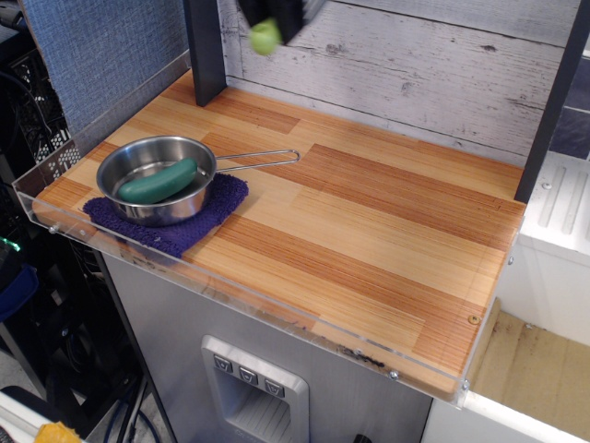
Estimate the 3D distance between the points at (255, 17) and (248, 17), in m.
0.006
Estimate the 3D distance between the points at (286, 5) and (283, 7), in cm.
0.3
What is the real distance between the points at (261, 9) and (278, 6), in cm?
3.4
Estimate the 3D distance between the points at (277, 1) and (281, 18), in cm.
1.4
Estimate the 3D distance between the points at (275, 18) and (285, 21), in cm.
0.9
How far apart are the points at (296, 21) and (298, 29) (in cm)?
0.6
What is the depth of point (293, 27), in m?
0.44
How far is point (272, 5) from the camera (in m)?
0.42
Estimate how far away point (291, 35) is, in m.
0.43
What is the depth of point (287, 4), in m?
0.42
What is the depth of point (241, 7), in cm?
43.7
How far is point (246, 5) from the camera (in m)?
0.43
